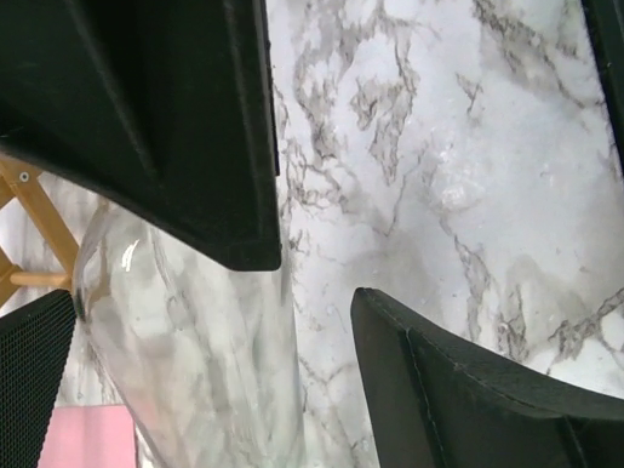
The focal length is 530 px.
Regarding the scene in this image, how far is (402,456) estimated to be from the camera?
11.5 cm

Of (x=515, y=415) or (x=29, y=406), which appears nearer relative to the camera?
(x=515, y=415)

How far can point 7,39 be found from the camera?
0.075 meters

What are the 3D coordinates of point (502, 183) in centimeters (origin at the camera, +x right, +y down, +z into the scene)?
(10.2, -2.8, 30.4)

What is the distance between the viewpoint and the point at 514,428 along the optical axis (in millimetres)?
72

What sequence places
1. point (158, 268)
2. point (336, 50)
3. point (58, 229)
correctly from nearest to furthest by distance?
point (158, 268) < point (336, 50) < point (58, 229)

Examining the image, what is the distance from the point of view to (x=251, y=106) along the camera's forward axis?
0.278 feet

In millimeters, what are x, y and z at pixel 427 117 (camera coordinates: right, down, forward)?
(68, -70, 328)

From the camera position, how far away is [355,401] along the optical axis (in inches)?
12.81

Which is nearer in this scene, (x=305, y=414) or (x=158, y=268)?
(x=158, y=268)

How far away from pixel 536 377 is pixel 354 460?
0.839 ft

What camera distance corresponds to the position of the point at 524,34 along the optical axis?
30.8 cm

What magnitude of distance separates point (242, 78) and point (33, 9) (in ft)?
0.107

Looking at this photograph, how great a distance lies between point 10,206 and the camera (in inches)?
20.54

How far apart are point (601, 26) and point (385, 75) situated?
0.114 meters

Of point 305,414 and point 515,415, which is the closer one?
point 515,415

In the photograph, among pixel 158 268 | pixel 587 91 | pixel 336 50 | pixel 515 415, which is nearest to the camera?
pixel 515 415

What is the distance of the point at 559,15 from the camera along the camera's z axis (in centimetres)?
30.1

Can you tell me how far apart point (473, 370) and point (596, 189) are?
227 mm

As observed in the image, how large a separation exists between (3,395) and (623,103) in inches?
11.82

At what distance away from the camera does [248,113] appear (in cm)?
8.7

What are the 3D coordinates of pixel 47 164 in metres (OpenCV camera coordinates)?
(-0.049, -0.013, 0.092)

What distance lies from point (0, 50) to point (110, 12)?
0.066 ft
